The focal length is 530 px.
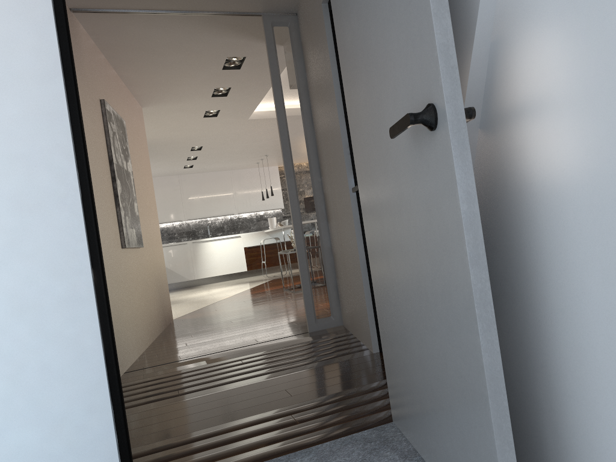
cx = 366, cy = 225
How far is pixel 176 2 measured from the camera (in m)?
3.71

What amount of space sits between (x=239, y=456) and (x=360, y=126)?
125 centimetres

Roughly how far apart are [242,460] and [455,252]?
47.8 inches

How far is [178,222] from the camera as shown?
474 inches

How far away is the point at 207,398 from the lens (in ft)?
8.82

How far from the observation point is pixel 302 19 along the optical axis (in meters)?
3.94

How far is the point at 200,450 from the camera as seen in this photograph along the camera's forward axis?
2.00m

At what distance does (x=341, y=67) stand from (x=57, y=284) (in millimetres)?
1196

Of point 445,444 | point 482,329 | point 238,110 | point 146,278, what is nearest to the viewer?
point 482,329

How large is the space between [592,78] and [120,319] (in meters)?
3.63

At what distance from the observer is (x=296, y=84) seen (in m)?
4.19

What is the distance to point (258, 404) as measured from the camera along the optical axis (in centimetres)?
246

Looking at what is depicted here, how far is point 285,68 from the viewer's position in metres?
4.16

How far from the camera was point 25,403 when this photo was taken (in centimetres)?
152

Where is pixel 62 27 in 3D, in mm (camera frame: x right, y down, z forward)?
(-935, -610, 1633)

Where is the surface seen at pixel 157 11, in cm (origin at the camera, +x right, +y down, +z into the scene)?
(-150, -154, 381)

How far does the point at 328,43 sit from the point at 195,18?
1481 millimetres

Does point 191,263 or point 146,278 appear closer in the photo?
point 146,278

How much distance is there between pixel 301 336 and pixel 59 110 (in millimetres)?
2701

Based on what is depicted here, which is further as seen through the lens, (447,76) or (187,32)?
(187,32)

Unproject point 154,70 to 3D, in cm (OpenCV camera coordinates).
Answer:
(-199, -147, 499)

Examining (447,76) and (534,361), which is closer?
(447,76)

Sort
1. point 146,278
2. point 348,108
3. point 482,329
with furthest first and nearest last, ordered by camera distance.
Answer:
1. point 146,278
2. point 348,108
3. point 482,329
